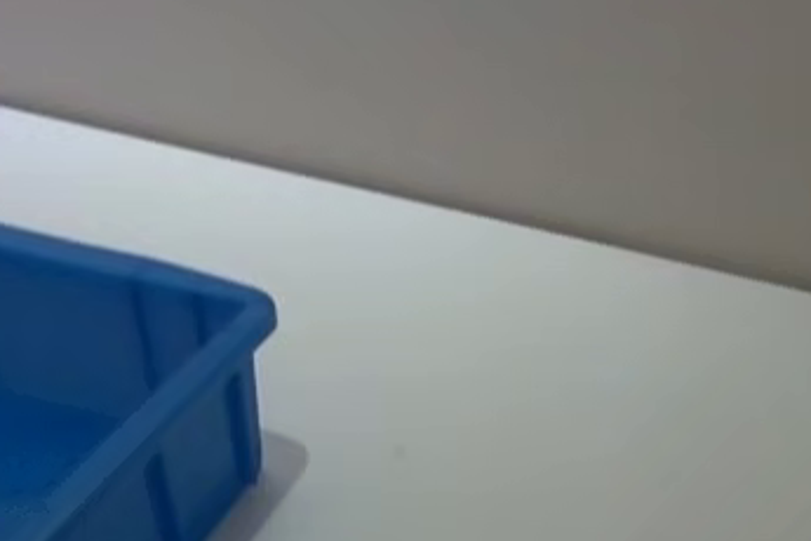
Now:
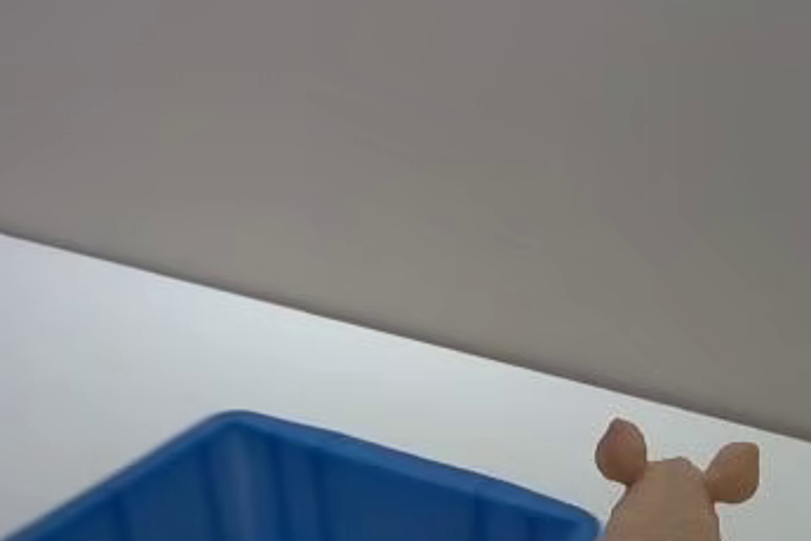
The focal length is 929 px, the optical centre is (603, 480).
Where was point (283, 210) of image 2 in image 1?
out of view
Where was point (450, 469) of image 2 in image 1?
[102, 251]
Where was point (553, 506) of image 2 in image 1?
[217, 286]
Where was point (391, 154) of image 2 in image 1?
out of view
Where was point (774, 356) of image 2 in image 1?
[512, 140]
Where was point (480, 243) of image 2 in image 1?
[174, 12]
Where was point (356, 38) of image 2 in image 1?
out of view
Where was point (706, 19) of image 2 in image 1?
out of view
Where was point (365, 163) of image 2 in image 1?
out of view
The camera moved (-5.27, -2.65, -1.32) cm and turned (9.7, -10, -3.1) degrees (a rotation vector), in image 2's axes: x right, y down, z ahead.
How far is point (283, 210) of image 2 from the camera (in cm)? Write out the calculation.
Same point in image 1: out of view, so can't triangulate
Depth ~ 64.6 cm
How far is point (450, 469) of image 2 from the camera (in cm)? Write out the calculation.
Same point in image 1: (102, 251)
Lens distortion: small
Corrected for the turn = (102, 251) rotated by (-9.7, 10, 3.1) degrees = (313, 403)
Disparity in x = 313 - 450 = -137 px
Pixels from centre = 313 - 603 = -290 px
Depth = (focal length * move right - pixels from centre * move ahead) / disparity = (929 * (-5.27) - (-290) * (-1.32)) / (-137) = (-4895.83 - 382.8) / (-137) = -5278.63 / (-137) = 38.5 cm
